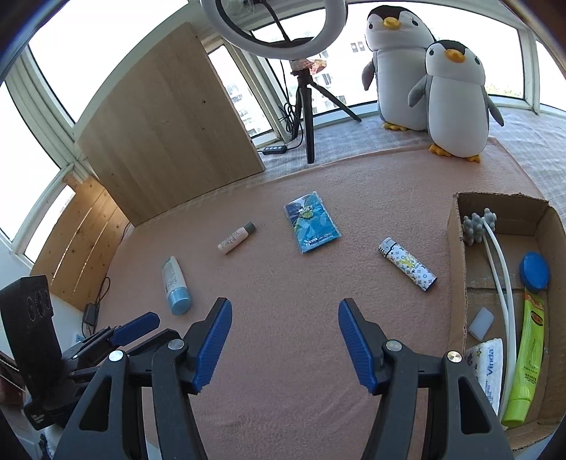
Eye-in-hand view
The camera is separated from the tripod @ x=306, y=106 by 36.6cm.
Looking at the leaning wooden board @ x=170, y=134 and the patterned lighter @ x=408, y=263, what sits nearer the lens is the patterned lighter.
Relative to the camera, the blue cap @ x=180, y=302 sits at a depth of 31.4cm.
The cardboard box @ x=457, y=269 and the blue packet @ x=311, y=223 differ in depth, and the closer of them is the cardboard box.
The distance from the camera to the grey cap @ x=250, y=228 comes out to 36.0cm.
